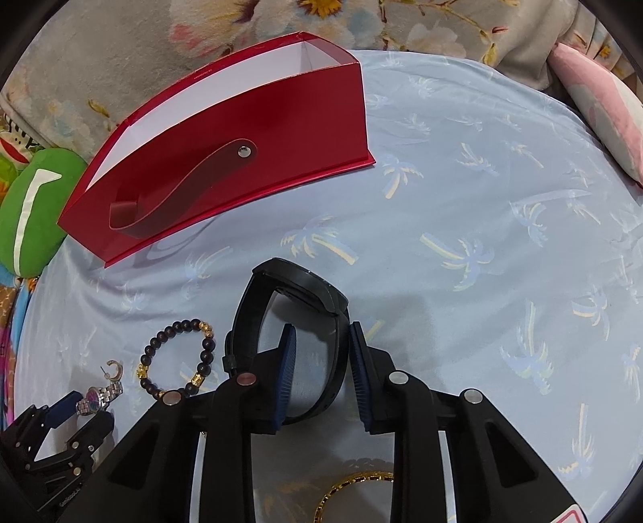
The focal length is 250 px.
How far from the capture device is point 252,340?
0.126 meters

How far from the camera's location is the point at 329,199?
190 mm

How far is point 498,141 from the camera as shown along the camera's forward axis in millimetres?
206

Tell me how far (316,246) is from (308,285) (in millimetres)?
70

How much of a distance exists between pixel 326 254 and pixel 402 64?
1.161 feet

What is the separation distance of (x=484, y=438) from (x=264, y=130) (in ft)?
0.656

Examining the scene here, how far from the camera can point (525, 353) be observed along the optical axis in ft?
0.329

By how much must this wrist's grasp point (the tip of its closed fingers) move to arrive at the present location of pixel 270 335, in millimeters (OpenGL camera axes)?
(-32, -1, -9)

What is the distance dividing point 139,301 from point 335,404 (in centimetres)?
18.2

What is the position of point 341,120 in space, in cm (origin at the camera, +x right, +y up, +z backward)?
(1.4, 11.1, -16.1)

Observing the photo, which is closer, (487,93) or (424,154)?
(424,154)

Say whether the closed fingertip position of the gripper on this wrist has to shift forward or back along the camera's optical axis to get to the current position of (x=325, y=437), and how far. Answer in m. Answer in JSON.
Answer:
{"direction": "back", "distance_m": 0.027}

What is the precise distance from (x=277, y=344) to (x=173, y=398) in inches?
3.02

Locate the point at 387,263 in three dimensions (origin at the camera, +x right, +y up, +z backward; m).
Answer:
(0.039, 0.004, -0.150)

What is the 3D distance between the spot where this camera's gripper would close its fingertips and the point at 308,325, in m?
0.014

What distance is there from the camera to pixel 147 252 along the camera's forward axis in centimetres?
20.7

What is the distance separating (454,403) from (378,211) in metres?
0.139

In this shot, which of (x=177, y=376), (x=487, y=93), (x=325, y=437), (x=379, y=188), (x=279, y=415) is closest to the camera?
(x=279, y=415)

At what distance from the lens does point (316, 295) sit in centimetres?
9.9

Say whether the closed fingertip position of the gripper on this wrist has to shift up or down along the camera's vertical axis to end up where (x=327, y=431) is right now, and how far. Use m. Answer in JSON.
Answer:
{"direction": "down", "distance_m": 0.043}

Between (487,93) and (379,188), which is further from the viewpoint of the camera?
(487,93)

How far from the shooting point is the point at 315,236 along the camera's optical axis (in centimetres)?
17.1

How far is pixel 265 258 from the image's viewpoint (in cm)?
16.8

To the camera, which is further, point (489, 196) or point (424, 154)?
point (424, 154)

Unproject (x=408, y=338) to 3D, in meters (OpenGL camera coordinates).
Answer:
(0.045, -0.036, -0.123)

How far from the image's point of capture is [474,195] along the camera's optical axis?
0.550ft

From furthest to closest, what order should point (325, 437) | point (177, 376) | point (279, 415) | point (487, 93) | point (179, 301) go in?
point (487, 93) > point (179, 301) > point (177, 376) > point (325, 437) > point (279, 415)
